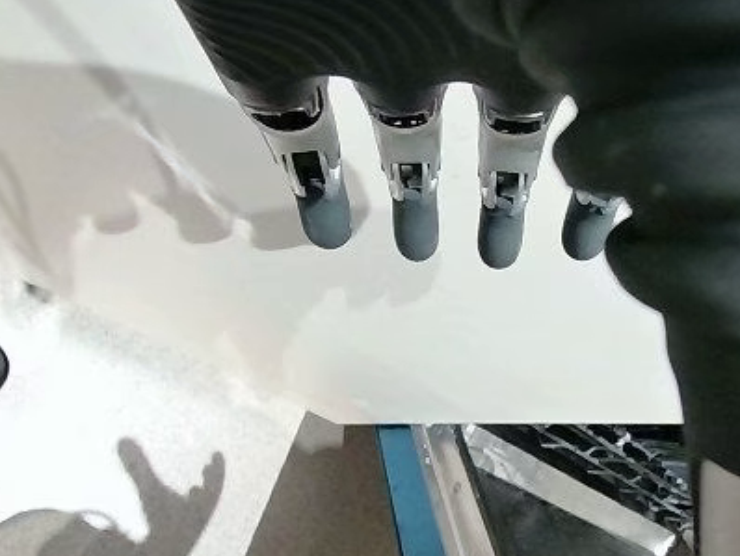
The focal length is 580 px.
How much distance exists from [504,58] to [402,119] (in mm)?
40

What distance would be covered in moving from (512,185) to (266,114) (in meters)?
0.068

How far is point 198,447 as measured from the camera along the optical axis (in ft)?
2.255

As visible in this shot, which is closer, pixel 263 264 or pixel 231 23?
pixel 231 23

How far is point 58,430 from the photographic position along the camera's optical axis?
24.87 inches

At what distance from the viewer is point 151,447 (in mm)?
665

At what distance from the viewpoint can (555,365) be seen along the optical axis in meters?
0.352

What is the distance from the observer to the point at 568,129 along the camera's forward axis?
0.064m

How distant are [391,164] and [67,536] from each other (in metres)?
0.624

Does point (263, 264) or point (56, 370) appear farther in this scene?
point (56, 370)

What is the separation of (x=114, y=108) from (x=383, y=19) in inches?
10.15

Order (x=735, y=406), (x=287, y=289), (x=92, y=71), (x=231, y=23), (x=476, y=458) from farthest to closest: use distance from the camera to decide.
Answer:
(x=476, y=458)
(x=287, y=289)
(x=92, y=71)
(x=231, y=23)
(x=735, y=406)

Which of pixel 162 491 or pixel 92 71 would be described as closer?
pixel 92 71

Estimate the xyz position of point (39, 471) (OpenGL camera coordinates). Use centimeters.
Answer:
(-33.1, -19.8, -61.4)

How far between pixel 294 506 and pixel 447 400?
35.2 cm

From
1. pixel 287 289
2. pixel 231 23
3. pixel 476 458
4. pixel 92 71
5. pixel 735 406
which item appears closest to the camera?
pixel 735 406

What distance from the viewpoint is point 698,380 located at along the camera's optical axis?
0.202ft

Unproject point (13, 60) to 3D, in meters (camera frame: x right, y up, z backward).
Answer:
(-0.160, 0.096, -0.307)

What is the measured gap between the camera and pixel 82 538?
0.614 meters

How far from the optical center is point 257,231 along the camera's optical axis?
357mm

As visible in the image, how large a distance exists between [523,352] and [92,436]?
1.639 feet

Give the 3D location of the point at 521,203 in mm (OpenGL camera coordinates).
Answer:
(43, 21, -167)

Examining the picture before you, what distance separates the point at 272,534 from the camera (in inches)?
27.54
